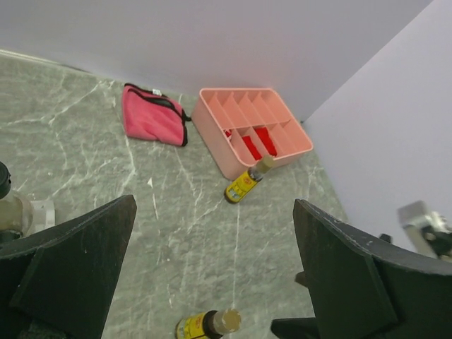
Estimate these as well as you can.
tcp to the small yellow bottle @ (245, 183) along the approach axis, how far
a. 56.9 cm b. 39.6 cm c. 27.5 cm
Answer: c
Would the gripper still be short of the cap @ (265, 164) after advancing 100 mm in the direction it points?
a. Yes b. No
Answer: a
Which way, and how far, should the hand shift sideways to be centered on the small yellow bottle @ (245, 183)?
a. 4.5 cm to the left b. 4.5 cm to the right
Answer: b
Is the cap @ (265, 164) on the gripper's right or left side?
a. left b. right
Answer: b
